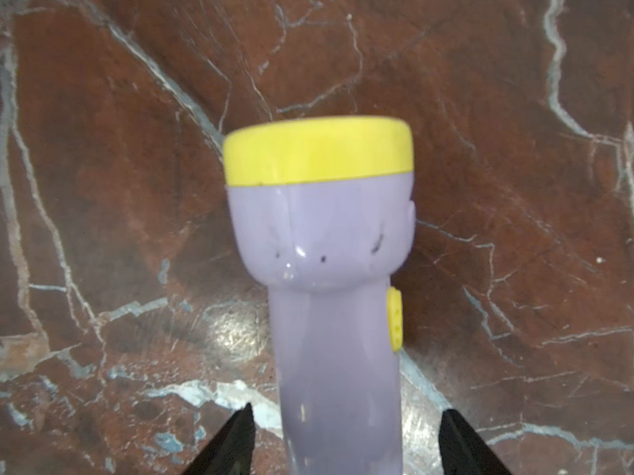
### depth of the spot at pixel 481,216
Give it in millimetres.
Approx. 101 millimetres

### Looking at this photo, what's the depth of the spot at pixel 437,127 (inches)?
Approx. 3.9 inches

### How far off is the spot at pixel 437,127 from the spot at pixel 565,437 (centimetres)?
Approx. 12.4 centimetres

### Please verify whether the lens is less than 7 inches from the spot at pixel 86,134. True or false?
True

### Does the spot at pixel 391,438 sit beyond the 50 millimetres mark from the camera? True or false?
True

